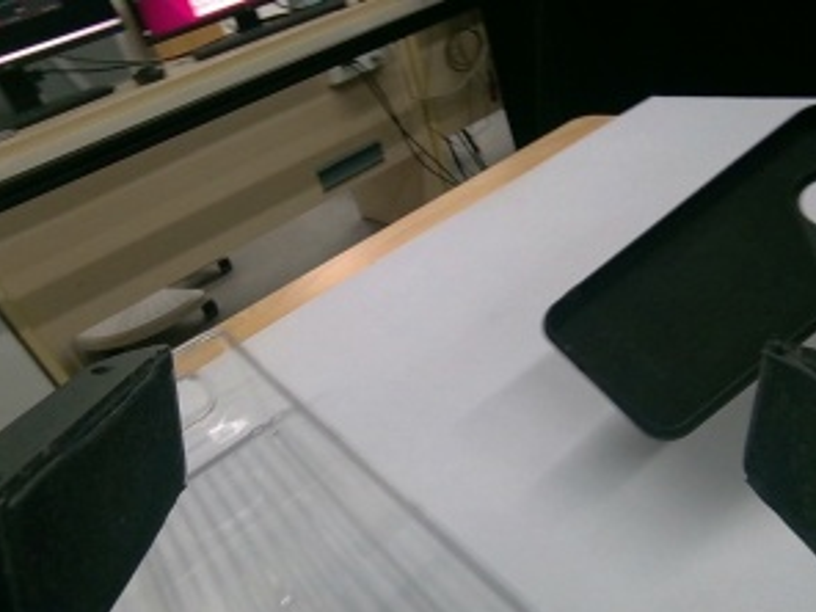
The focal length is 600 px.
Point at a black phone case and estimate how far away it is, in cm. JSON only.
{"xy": [723, 282], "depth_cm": 24.8}
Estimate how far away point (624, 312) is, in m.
0.254
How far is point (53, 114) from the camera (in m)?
1.388
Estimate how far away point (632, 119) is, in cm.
62.2
